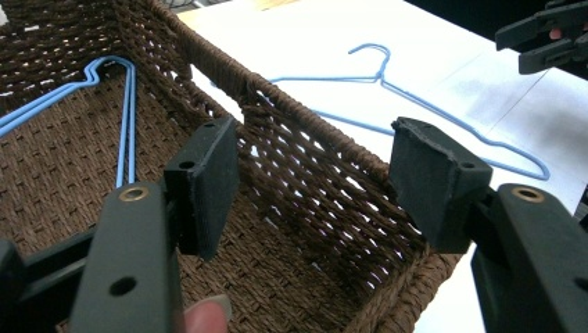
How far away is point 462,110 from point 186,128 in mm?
338

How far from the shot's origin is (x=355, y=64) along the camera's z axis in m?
0.427

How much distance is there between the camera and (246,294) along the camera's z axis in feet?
0.678

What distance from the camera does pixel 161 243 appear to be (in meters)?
0.060

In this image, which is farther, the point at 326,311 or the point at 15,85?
the point at 15,85

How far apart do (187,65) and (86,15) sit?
0.149 metres

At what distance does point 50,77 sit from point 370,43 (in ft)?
1.380

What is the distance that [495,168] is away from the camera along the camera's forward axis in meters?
0.322

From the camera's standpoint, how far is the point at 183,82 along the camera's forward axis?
0.261m

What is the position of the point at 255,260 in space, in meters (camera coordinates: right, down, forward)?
(-0.027, 0.070, 0.224)

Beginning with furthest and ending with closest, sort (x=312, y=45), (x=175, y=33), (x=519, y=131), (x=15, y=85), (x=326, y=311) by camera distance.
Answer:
(x=312, y=45) > (x=519, y=131) > (x=15, y=85) > (x=175, y=33) > (x=326, y=311)

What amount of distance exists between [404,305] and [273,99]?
5.05 inches

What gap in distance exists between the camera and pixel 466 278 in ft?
0.779

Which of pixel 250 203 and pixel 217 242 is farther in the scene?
pixel 250 203

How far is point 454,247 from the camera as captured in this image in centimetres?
8.5

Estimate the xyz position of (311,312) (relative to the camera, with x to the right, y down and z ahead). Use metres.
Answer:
(0.013, 0.100, 0.203)

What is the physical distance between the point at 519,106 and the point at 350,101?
0.242 metres

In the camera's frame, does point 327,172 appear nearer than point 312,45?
Yes

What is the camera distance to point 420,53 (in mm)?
472

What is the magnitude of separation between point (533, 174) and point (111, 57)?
47.8 centimetres

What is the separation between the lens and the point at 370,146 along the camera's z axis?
32.2 cm

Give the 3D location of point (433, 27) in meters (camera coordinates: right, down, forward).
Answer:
(0.257, -0.253, 0.543)

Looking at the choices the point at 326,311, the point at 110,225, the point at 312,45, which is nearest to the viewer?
the point at 110,225
